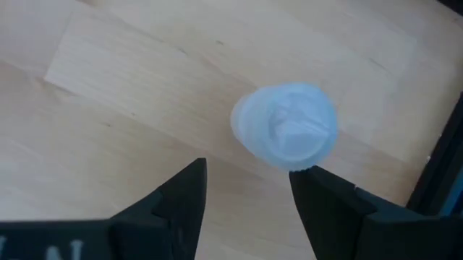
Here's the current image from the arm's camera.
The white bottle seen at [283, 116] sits 1.4 in from the gripper's fingertips.
